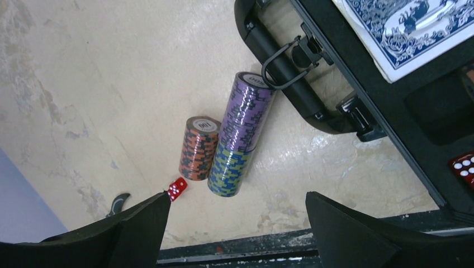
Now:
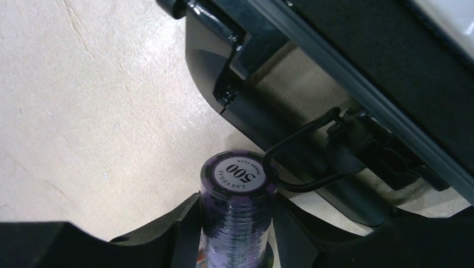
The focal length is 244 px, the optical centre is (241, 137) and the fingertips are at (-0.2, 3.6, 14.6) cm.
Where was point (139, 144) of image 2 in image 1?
[188, 62]
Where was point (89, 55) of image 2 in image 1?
out of view
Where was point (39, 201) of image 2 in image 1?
[100, 103]
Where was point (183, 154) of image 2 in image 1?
[215, 71]
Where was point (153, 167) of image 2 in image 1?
[192, 80]
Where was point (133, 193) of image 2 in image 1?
[172, 99]
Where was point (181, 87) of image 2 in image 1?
[225, 26]
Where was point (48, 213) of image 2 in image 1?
[102, 114]
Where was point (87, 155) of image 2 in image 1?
[150, 67]
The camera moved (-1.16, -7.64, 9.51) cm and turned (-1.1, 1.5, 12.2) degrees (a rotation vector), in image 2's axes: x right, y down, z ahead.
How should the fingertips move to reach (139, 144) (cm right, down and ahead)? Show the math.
Same point in image 1: (188, 62)
Lens distortion: small
With the camera's turn undone = (188, 62) rotated by (1.1, -1.5, -12.2) degrees = (166, 70)
Parallax in y = 70 - 144 = -74 px
Pixels from centre = 70 - 137 = -67 px
Depth = (focal length · move down - pixels from centre · move ahead) / parallax = (244 · (-7.64) - (-67) · 9.51) / (-74) = (-1864.16 - (-637.17)) / (-74) = -1226.99 / (-74) = 16.6 cm
Right of the camera = (x - centre x) · depth / focal length = (139 - 241) · 16.6 / 244 = -6.9 cm
Down from the camera = (y - centre y) · depth / focal length = (144 - 137) · 16.6 / 244 = 0.5 cm
Offset = (right, down, depth) - fingertips = (-6.9, 0.5, 16.6) - (-0.2, 3.6, 14.6) = (-6.7, -3.1, 2.0) cm
Would closing now pinch that exact spot? no
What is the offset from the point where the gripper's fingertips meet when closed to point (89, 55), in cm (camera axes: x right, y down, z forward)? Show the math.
Same point in image 1: out of view, so can't triangulate
Estimated depth ≈ 13.7 cm
Right of the camera = (x - centre x) · depth / focal length = (89 - 241) · 13.7 / 244 = -8.5 cm
Down from the camera = (y - centre y) · depth / focal length = (55 - 137) · 13.7 / 244 = -4.6 cm
Offset = (right, down, depth) - fingertips = (-8.5, -4.6, 13.7) - (-0.2, 3.6, 14.6) = (-8.3, -8.2, -0.9) cm
Would closing now pinch that exact spot? no
